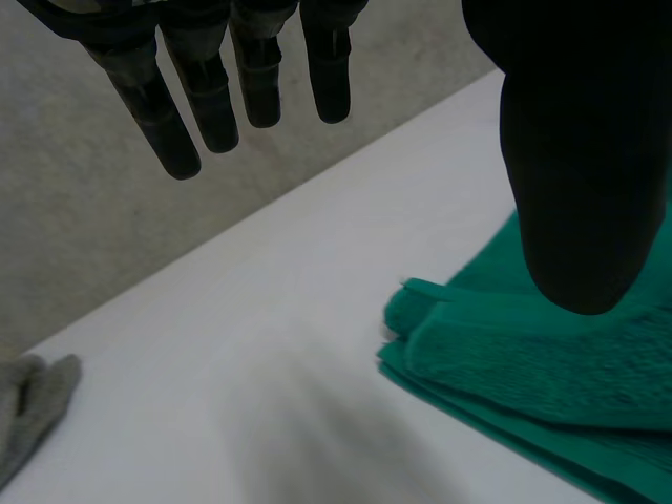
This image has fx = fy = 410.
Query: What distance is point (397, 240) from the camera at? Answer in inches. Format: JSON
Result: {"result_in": 17.5}
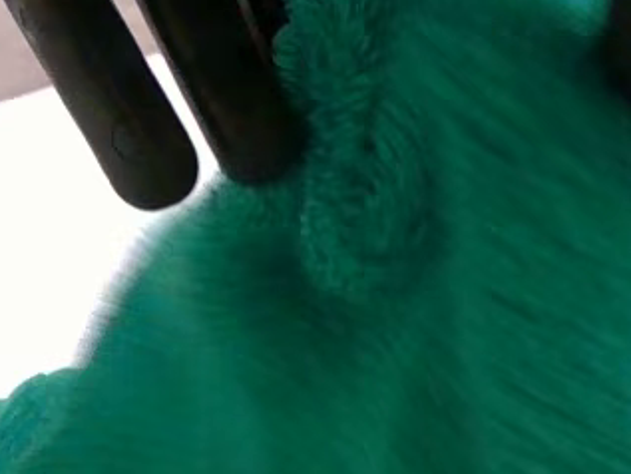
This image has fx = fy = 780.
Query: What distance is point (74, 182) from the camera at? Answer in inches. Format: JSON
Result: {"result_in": 19.2}
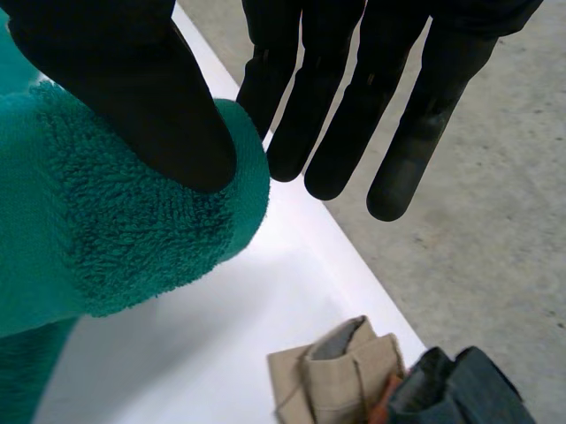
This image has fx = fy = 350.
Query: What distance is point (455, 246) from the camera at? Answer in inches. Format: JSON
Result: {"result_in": 23.9}
